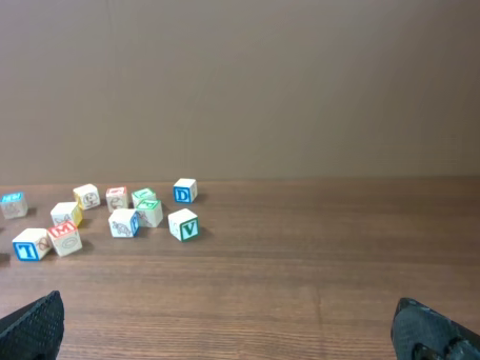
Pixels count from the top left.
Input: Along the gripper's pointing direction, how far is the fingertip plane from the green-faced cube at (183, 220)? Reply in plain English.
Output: The approach depth from the fingertips to the green-faced cube at (183, 220) is about 32.1 cm.
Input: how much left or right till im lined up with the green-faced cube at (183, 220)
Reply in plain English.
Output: Centering the tool tip on the green-faced cube at (183, 220) calls for a sideways translation of 6.1 cm left.
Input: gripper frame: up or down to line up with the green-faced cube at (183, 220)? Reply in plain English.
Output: To aim directly at the green-faced cube at (183, 220), the end effector must shift, in its own frame, down.
